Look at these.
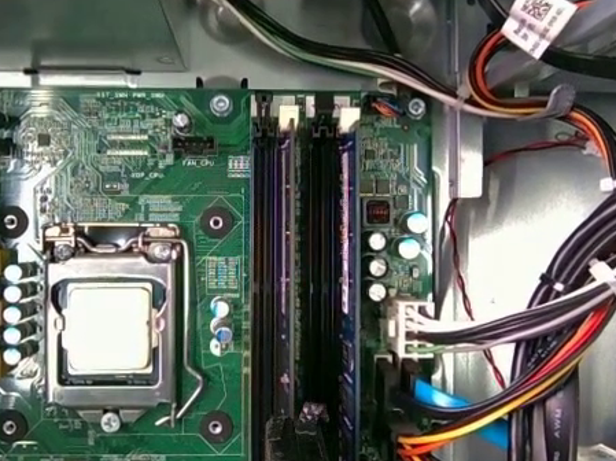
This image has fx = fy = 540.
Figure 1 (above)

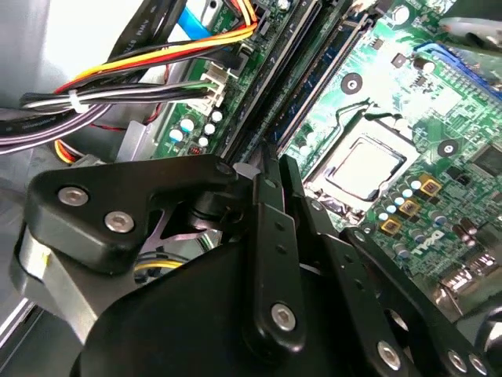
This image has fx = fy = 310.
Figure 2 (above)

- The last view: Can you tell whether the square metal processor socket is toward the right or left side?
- right
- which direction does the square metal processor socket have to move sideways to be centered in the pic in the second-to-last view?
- right
